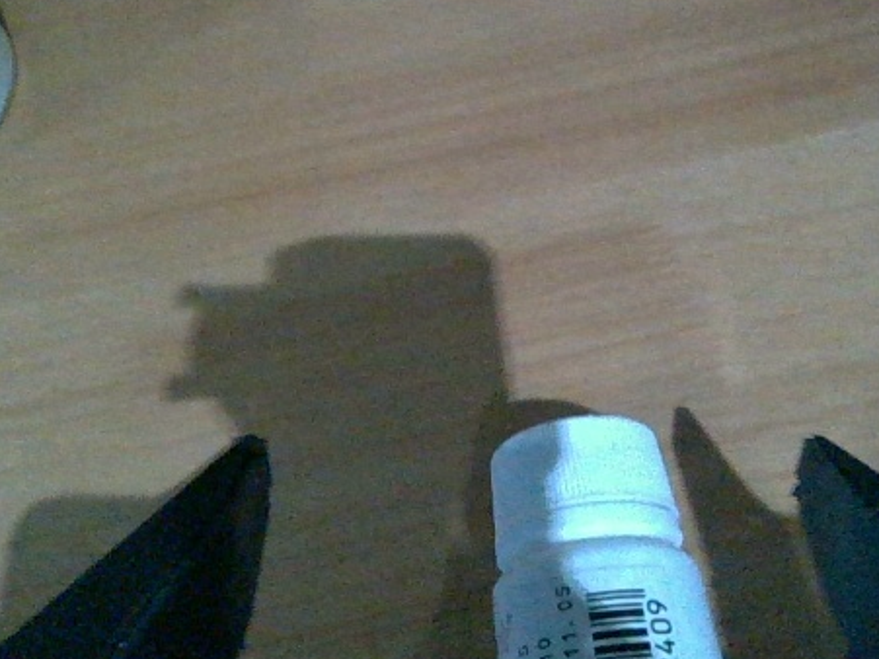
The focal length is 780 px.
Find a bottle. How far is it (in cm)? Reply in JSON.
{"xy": [609, 648], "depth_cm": 9.3}
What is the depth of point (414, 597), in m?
0.12
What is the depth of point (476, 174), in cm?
18.0
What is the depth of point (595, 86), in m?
0.20
